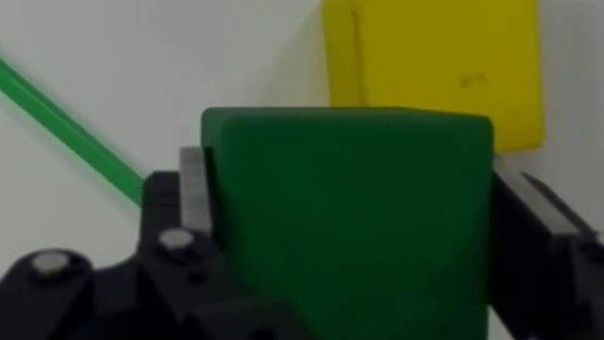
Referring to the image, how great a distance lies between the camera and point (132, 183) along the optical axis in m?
0.262

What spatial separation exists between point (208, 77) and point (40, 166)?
0.064 meters

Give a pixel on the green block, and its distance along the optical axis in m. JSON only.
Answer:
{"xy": [358, 255], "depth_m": 0.153}

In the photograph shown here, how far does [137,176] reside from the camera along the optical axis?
0.862ft

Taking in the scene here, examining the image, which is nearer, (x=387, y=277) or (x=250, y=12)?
(x=387, y=277)

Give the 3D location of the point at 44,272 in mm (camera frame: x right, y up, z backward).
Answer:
(-38, -15, -113)

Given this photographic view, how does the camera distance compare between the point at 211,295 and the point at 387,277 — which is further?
the point at 387,277

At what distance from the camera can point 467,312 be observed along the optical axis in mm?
157

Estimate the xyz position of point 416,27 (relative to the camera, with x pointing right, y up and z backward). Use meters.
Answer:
(0.030, 0.039, -0.221)

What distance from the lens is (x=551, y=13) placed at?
278mm

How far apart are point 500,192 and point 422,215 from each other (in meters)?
0.017

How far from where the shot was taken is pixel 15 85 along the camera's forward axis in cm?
25.0

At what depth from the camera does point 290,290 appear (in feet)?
0.498

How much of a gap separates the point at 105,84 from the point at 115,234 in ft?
0.170

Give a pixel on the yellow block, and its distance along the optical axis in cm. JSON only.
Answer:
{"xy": [447, 49], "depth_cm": 22.3}

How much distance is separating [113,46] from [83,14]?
0.015 meters

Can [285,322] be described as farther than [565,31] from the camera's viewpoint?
No

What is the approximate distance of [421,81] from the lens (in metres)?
0.223

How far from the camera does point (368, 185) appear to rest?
0.502 ft
